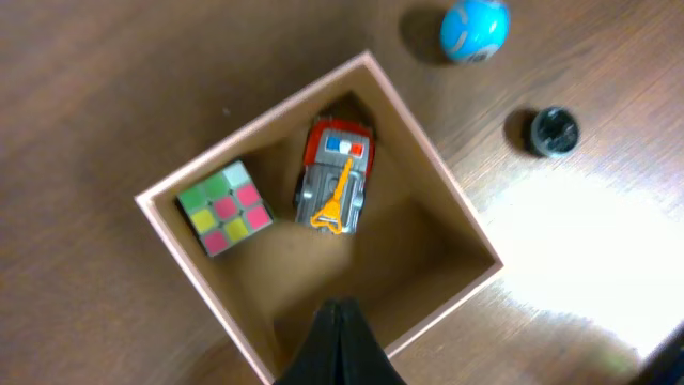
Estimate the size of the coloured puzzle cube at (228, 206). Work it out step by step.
Actual size ≈ 5.5 cm
Edges: (193, 227), (256, 191)
Apparent size = √((256 - 193)² + (227 - 191)²) = 73 px
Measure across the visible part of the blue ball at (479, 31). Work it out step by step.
Actual size ≈ 6.0 cm
Edges: (440, 31), (508, 31)
Apparent size = 508 - 440 = 68 px
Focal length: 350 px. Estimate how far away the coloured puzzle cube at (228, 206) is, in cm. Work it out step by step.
Depth = focal length × actual size / apparent size = 350 × 5.5 / 73 = 26.4 cm
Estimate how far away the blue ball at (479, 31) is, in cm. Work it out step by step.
Depth = focal length × actual size / apparent size = 350 × 6.0 / 68 = 30.9 cm
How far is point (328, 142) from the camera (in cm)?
27.7
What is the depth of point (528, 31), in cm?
37.2
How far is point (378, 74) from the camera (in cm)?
24.8
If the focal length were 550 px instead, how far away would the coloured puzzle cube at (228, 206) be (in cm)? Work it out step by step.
Depth = focal length × actual size / apparent size = 550 × 5.5 / 73 = 41.4 cm
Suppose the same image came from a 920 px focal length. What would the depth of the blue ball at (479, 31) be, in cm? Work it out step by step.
Depth = focal length × actual size / apparent size = 920 × 6.0 / 68 = 81.2 cm
